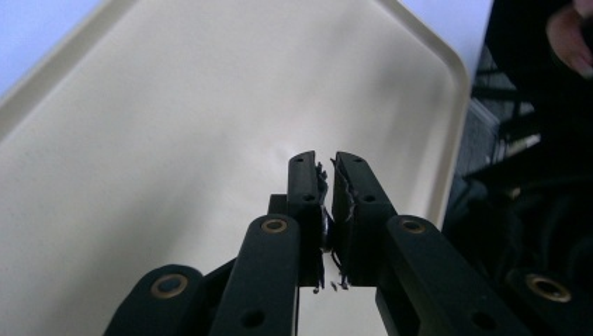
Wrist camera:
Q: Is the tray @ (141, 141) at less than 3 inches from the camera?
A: no
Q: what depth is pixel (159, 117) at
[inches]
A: 7.0 inches
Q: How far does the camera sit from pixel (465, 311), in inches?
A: 1.9 inches
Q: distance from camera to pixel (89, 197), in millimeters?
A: 154 millimeters
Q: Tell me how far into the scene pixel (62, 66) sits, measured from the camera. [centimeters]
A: 15.8 centimeters
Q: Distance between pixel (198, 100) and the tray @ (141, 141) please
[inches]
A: 1.7 inches
